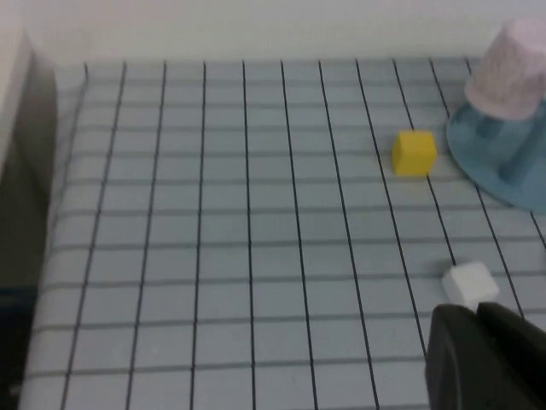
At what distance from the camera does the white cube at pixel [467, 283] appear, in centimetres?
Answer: approx. 51.3 cm
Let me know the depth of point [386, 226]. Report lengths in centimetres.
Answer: approx. 58.1 cm
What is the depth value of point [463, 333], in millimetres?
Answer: approx. 98 mm
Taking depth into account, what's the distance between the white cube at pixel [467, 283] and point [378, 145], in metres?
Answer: approx. 0.224 m
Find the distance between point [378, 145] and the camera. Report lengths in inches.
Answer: approx. 26.2 in
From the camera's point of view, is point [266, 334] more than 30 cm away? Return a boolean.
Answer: true
